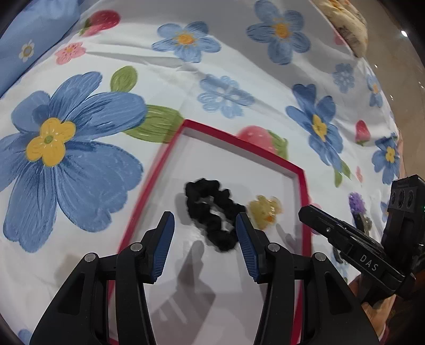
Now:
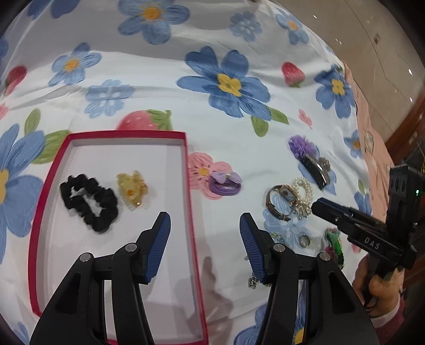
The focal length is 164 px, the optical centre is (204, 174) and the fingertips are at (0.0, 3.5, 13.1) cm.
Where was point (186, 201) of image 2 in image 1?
[304, 240]
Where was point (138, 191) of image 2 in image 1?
[275, 218]
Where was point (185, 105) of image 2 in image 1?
[294, 138]
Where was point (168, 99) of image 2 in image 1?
[281, 125]
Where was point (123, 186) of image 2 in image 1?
[263, 209]
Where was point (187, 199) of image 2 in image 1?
[305, 239]
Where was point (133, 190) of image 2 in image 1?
[272, 217]
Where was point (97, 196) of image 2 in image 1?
[231, 212]
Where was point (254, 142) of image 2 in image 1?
[332, 191]
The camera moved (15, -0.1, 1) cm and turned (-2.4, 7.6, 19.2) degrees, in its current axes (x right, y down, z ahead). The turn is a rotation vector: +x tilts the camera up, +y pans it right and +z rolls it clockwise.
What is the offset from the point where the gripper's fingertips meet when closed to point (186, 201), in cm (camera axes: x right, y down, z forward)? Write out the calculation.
Same point in image 1: (304, 240)
Lens distortion: too large to triangulate
Depth by eye ~ 20.8 cm
Right of the camera = (x - centre x) * depth / focal length = (186 - 204) * 20.8 / 164 = -2.3 cm
Down from the camera = (y - centre y) * depth / focal length = (201 - 174) * 20.8 / 164 = 3.4 cm
From the fingertips = (right, down, depth) - fingertips = (-2.3, 3.4, 20.8) - (0.0, 3.5, 13.1) = (-2.3, -0.1, 7.7) cm
If I closed now, would that point be between the fingertips? no
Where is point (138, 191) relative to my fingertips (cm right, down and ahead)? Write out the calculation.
Same point in image 1: (275, 218)
Lens distortion: too large to triangulate
Depth by eye ~ 18.3 cm
Right of the camera ~ -7.9 cm
Down from the camera ~ 2.0 cm
From the fingertips = (right, down, depth) - fingertips = (-7.9, 2.0, 18.3) - (0.0, 3.5, 13.1) = (-7.9, -1.5, 5.2) cm
If I closed now, would that point be between the fingertips? no
